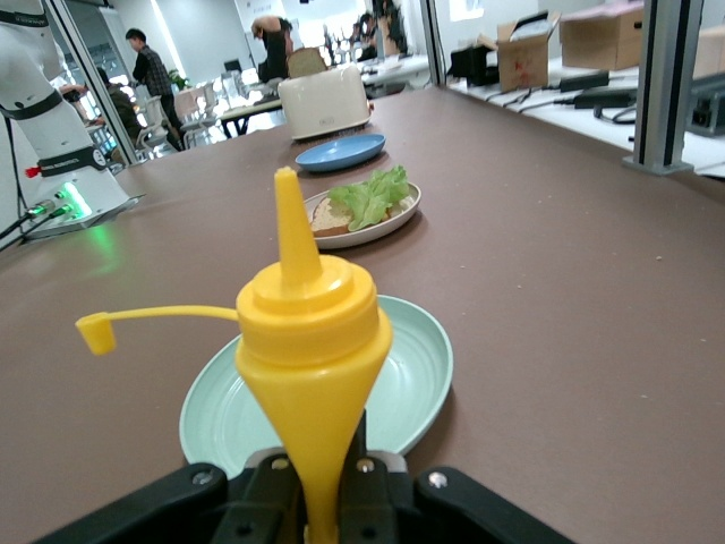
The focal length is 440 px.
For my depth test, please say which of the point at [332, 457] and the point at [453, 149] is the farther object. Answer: point at [453, 149]
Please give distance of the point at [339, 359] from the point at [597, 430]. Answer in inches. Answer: 8
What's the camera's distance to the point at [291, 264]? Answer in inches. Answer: 4
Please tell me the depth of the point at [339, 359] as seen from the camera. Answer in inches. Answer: 4
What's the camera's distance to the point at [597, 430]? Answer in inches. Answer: 10
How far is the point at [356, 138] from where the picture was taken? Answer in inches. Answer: 40
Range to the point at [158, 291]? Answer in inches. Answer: 22
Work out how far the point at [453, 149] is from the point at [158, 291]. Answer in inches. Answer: 23
